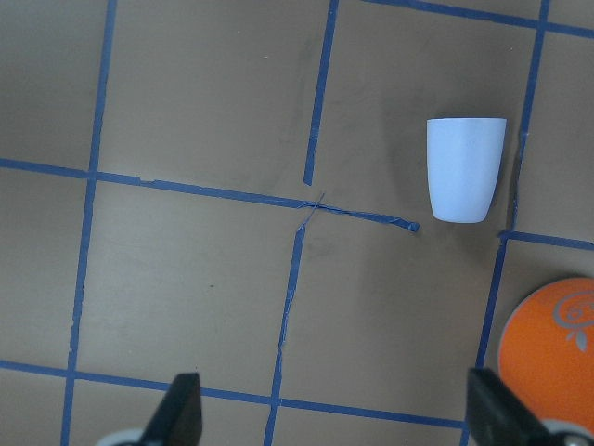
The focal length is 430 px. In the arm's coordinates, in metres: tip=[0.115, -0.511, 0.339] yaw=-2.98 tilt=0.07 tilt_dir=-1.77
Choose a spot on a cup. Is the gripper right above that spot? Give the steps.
Cup: at (465, 146)
Going straight down, the gripper lands at: (304, 263)
Offset right in the image ≈ 0.161 m
Offset up in the image ≈ 0.122 m
Image right, in the arm's axes = (cos(yaw), sin(yaw)) = (cos(-2.98), sin(-2.98)) = (-0.987, -0.161)
Image up, in the arm's axes = (-sin(yaw), cos(yaw)) = (0.161, -0.987)
Move = offset right * image right + offset up * image up = 0.161 * (-0.987, -0.161) + 0.122 * (0.161, -0.987) = (-0.139, -0.146) m
Target = tip + move = (0.115, -0.511) + (-0.139, -0.146) = (-0.024, -0.657) m
Distance to move = sqrt((-0.139)^2 + (-0.146)^2) = 0.202 m
Lined up (within 0.02 m)? 0.202 >= 0.02, so no
